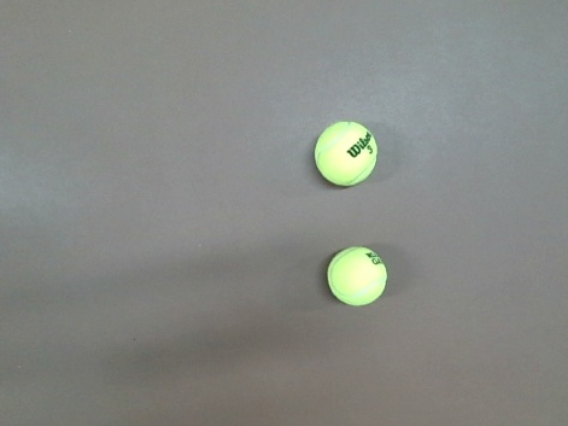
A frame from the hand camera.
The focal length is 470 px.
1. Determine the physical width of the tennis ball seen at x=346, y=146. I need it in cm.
About 6.6 centimeters
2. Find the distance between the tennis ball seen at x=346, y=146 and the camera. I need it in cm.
About 48.2 centimeters
